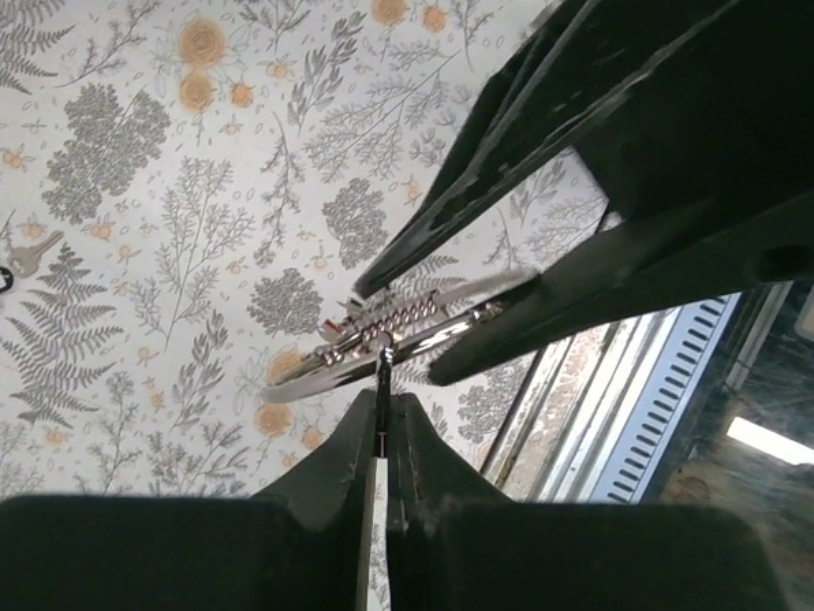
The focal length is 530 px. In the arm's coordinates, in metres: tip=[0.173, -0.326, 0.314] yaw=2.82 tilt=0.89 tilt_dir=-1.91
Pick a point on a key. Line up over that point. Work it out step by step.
Key: pixel (25, 259)
Going straight down, the gripper lands at: (379, 361)
Offset right in the image ~ -0.305 m
Offset up in the image ~ 0.086 m
Image right, in the arm's axes = (cos(yaw), sin(yaw)) = (cos(2.82), sin(2.82)) = (-0.949, 0.316)
Image up, in the arm's axes = (-sin(yaw), cos(yaw)) = (-0.316, -0.949)
Move = offset right * image right + offset up * image up = -0.305 * (-0.949, 0.316) + 0.086 * (-0.316, -0.949) = (0.262, -0.178) m
Goal = tip + move = (0.173, -0.326) + (0.262, -0.178) = (0.435, -0.504) m
Distance to move = sqrt(0.262**2 + (-0.178)**2) = 0.317 m
Lined up to begin with (within 0.02 m)? 0.317 >= 0.02, so no
